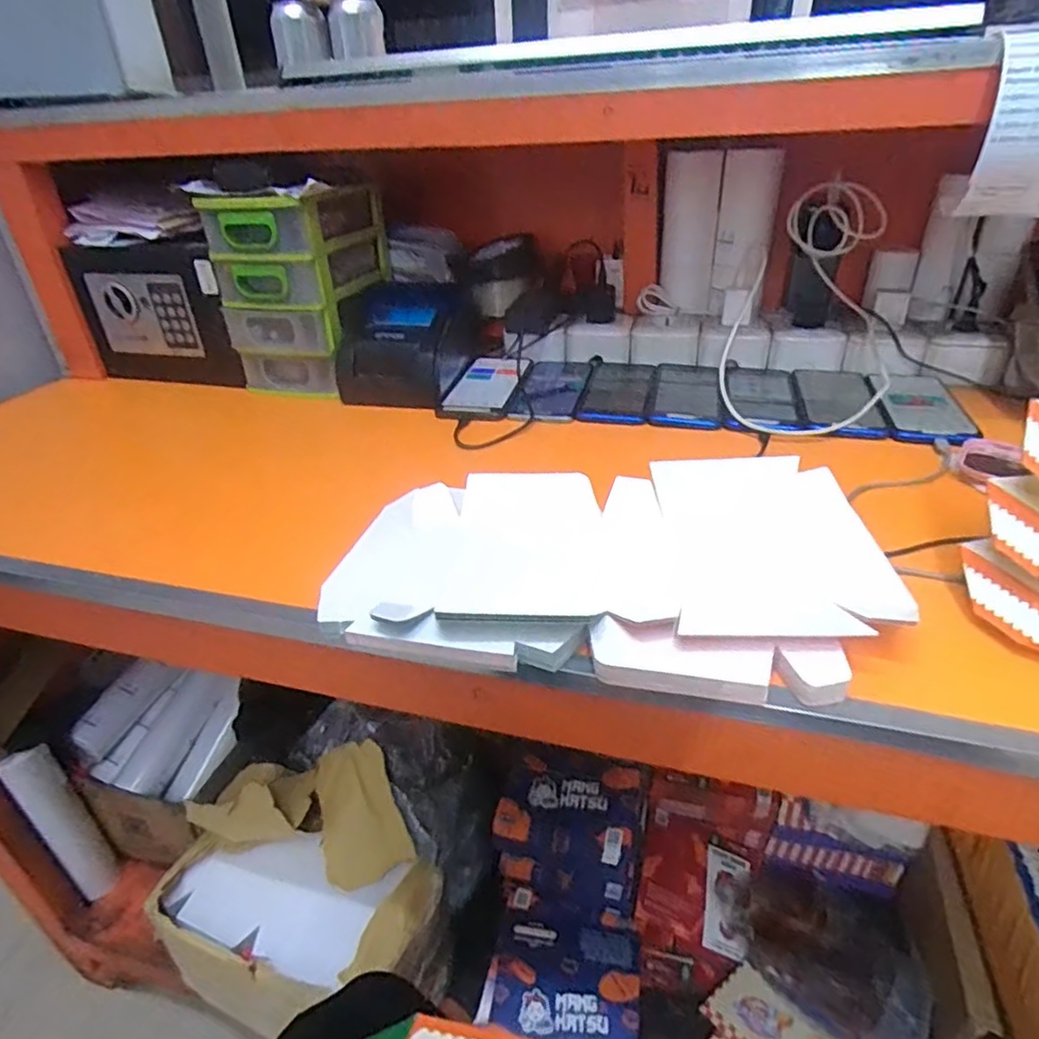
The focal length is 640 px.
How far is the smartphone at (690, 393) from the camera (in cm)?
71.7
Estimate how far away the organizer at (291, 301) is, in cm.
78.9
